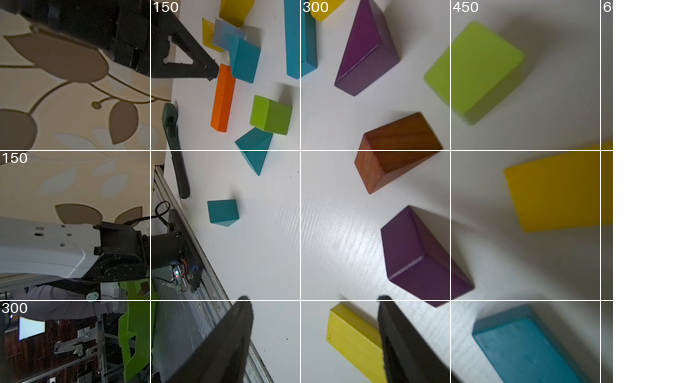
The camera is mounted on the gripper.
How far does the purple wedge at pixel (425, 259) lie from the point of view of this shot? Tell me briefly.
11.6 centimetres, roughly.

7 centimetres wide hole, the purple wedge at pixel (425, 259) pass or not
Yes

